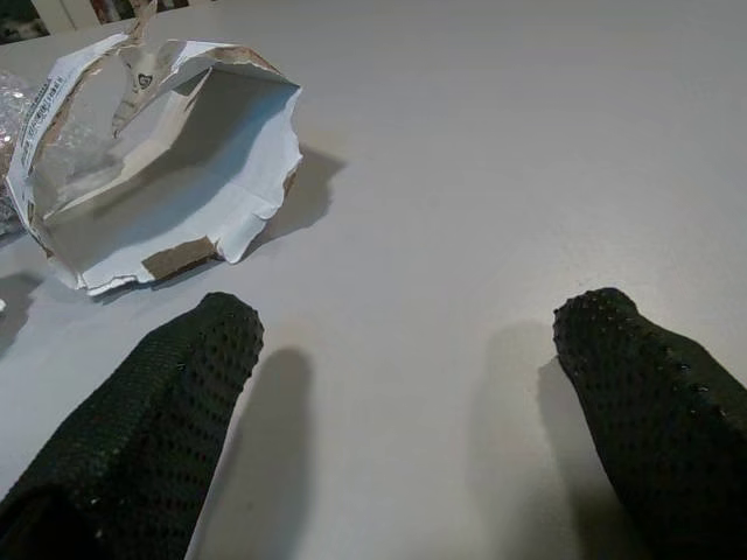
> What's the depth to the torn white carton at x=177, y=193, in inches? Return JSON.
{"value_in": 7.1}
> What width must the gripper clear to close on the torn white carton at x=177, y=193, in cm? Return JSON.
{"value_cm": 8.1}
